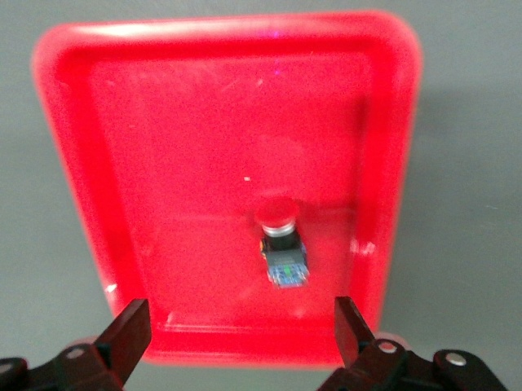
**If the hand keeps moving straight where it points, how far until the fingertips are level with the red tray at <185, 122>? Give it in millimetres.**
around 107 mm

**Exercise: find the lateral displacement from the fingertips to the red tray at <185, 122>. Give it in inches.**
left: 2.1 in

